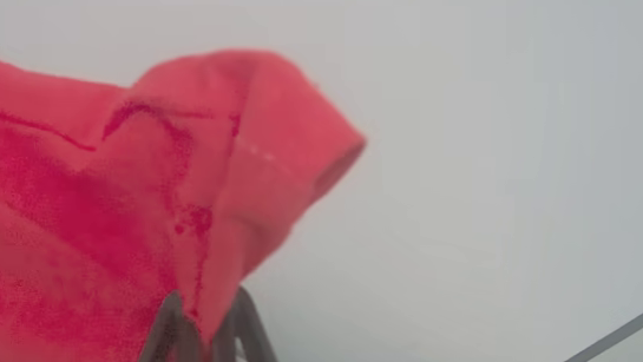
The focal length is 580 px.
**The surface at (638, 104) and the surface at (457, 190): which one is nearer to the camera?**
The surface at (638, 104).

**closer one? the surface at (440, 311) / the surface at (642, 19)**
The surface at (642, 19).

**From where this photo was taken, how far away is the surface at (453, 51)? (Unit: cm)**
Roughly 38.0 centimeters.

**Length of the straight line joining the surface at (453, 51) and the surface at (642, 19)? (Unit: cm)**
Roughly 9.5 centimeters.

